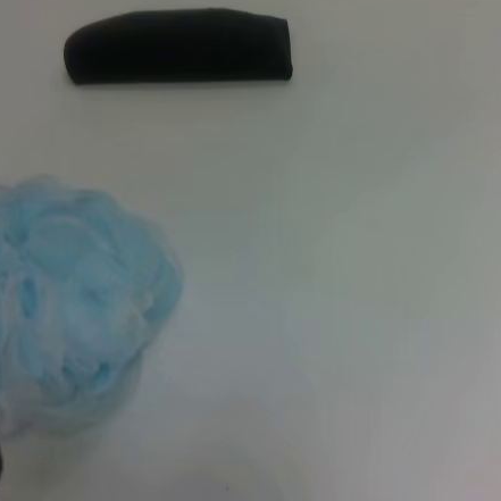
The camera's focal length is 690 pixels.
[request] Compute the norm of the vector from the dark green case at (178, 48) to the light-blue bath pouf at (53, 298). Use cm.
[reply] Straight line: 26.2 centimetres.
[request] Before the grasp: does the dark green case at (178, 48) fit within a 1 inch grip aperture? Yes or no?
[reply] no
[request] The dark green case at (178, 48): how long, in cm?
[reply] Estimated 16.9 centimetres.
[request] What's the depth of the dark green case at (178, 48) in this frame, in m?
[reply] I'd estimate 0.520 metres.
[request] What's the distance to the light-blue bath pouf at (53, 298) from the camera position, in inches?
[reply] It's about 12.6 inches away.
